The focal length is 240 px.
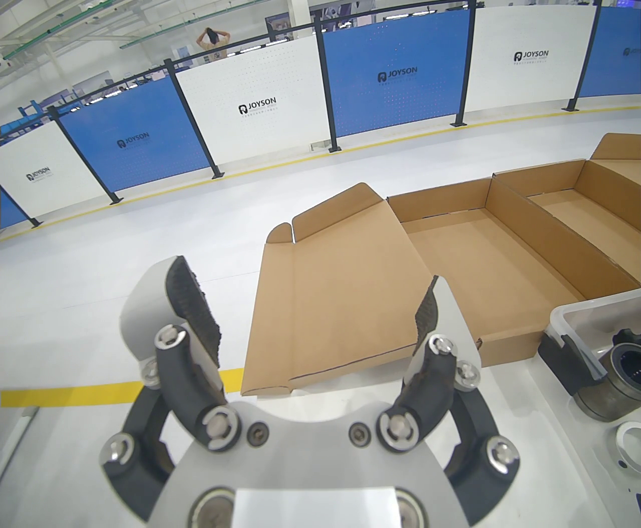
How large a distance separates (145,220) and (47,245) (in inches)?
45.42

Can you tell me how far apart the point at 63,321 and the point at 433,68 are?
372.9 cm

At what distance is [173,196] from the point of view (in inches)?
99.81

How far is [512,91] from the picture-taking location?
2.451 m

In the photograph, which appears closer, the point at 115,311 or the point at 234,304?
the point at 234,304

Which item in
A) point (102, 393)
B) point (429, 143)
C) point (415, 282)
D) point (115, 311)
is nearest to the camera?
point (415, 282)

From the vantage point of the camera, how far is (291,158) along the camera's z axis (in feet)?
8.750

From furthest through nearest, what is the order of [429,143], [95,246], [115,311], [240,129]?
[240,129]
[429,143]
[95,246]
[115,311]

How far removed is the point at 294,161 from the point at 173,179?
1.463 m

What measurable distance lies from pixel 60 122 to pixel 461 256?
371.7cm

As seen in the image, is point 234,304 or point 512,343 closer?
point 512,343

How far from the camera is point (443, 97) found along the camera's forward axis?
2449 millimetres

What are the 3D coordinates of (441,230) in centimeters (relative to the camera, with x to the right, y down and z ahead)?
(25.2, -6.6, 45.8)

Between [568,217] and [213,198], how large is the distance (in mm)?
2426

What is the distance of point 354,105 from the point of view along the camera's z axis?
2463 millimetres

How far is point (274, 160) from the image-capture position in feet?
8.885

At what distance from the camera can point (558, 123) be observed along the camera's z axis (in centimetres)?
219.7

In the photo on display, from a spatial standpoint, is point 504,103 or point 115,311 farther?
point 504,103

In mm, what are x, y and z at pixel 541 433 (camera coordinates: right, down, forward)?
(226, 167, 213)

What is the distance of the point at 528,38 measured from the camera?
2106mm

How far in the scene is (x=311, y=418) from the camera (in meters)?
0.269

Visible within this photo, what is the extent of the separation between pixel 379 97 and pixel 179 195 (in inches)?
92.00

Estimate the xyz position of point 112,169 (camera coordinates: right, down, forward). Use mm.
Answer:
(-2283, -1095, 2640)
